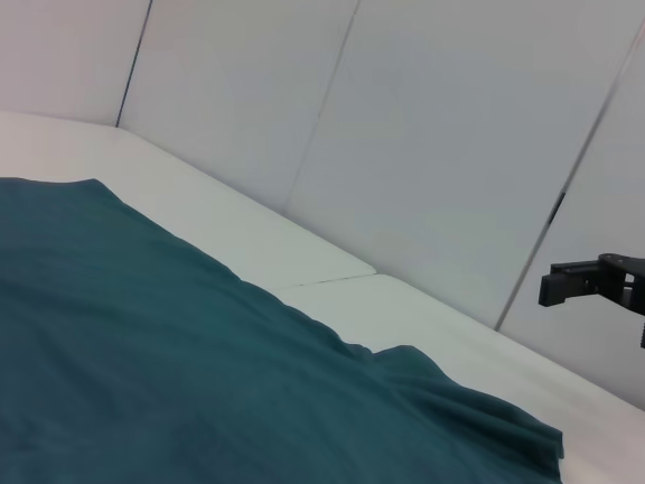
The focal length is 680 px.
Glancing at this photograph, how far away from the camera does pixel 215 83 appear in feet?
3.74

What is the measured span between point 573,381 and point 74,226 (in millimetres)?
606

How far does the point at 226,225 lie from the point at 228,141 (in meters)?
0.27

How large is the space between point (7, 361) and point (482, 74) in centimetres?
69.0

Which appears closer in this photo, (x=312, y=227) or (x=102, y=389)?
(x=102, y=389)

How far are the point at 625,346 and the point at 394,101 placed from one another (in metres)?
0.44

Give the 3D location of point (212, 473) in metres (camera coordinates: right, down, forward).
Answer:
(-0.065, 0.137, 0.404)

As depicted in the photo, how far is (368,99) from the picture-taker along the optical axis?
99.6cm

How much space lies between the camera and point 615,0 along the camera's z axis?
2.687ft

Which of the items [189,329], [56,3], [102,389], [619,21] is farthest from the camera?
[56,3]

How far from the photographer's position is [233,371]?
20.90 inches

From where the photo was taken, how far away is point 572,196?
0.86m

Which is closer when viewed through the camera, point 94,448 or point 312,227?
point 94,448

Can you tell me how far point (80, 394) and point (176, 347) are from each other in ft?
0.37

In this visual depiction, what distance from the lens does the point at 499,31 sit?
35.03 inches

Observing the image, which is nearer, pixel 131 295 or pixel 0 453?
pixel 0 453

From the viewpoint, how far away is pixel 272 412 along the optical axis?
1.622ft

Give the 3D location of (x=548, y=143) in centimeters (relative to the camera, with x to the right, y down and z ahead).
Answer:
(28.3, -12.3, 86.9)

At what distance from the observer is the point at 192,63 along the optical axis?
3.804ft

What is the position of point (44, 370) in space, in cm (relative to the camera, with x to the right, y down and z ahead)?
(-18.0, 8.3, 44.0)

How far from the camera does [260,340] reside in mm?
603

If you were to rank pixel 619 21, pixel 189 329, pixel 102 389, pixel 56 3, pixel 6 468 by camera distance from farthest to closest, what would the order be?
pixel 56 3
pixel 619 21
pixel 189 329
pixel 102 389
pixel 6 468

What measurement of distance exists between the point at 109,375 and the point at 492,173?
1.993 feet
